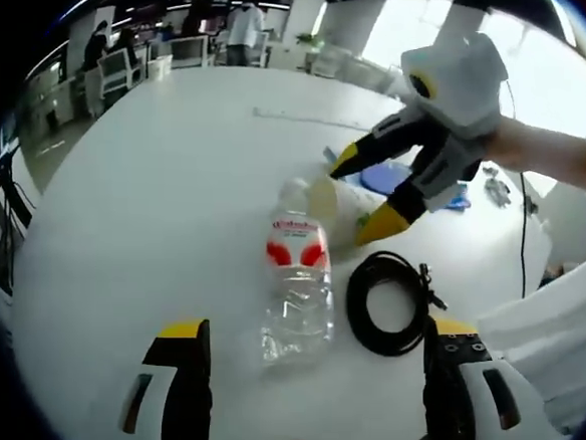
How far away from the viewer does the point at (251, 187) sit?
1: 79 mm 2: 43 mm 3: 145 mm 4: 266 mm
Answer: 4
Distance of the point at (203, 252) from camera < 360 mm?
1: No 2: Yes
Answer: 2
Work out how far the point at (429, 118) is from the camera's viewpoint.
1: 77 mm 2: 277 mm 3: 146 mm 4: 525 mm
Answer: 3
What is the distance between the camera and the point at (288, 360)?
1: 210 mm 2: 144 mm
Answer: 2
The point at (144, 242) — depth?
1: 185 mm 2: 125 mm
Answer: 1
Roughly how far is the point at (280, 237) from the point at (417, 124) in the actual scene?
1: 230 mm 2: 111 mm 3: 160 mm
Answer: 3
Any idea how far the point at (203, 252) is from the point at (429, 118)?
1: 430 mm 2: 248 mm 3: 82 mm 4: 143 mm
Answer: 2
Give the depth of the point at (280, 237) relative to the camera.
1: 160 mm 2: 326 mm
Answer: 1
